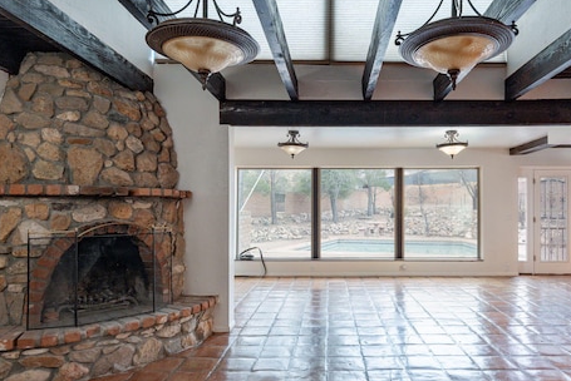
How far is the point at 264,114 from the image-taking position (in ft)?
14.4

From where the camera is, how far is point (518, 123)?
4.17 meters

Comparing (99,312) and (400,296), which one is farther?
(400,296)

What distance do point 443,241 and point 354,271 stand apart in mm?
1899

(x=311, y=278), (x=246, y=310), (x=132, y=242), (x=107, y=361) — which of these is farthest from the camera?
(x=311, y=278)

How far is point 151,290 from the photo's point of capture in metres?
3.78

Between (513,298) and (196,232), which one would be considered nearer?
(196,232)

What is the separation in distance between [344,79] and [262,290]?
3.55m

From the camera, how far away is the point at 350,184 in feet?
24.5

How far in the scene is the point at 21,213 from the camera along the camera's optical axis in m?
3.29

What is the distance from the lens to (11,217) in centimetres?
328

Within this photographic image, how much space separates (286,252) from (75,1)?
17.6 feet

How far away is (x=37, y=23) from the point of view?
2.72m

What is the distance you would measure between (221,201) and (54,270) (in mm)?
1603

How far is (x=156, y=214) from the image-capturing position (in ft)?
12.9

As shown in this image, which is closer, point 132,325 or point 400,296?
point 132,325

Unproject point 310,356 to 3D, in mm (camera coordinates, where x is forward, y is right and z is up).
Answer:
(3296, 232, -1485)

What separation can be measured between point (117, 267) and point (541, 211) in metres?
7.34

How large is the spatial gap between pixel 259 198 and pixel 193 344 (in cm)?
425

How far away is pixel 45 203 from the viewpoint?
132 inches

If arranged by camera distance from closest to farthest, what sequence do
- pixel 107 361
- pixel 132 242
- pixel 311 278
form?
pixel 107 361 < pixel 132 242 < pixel 311 278

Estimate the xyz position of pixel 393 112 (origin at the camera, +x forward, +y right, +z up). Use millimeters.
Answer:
(4271, 1252, 897)

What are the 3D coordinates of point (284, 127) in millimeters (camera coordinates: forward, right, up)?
(4502, 6, 735)
